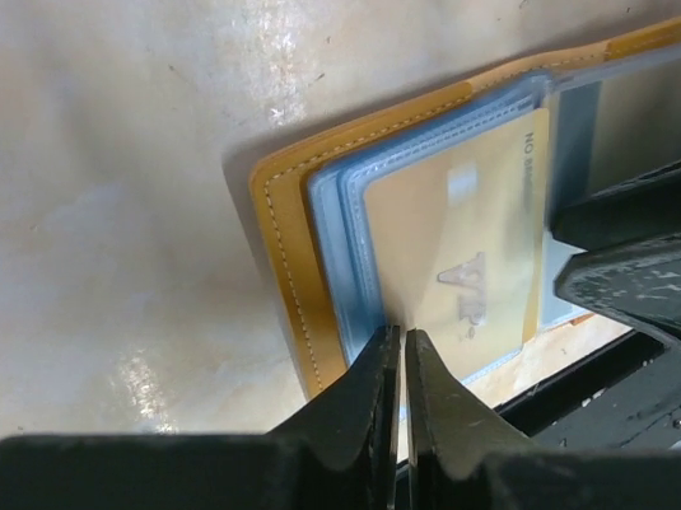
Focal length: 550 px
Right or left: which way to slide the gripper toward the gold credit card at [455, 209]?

Right.

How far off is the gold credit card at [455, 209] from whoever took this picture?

Approximately 13.8 cm.

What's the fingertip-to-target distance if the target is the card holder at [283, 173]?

Approximately 5.8 cm.

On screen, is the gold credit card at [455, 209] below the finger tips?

No.

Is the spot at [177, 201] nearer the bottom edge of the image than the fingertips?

No.

